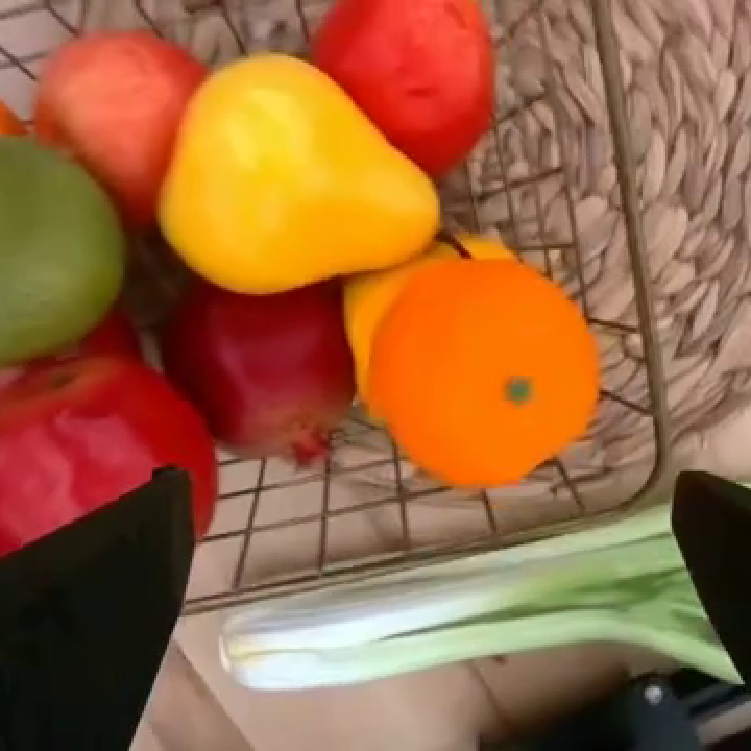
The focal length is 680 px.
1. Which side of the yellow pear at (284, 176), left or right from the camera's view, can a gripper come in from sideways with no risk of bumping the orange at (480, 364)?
left
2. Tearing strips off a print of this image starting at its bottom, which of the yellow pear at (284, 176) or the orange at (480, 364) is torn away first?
the orange
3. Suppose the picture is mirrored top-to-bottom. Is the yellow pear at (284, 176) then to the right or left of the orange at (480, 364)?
left
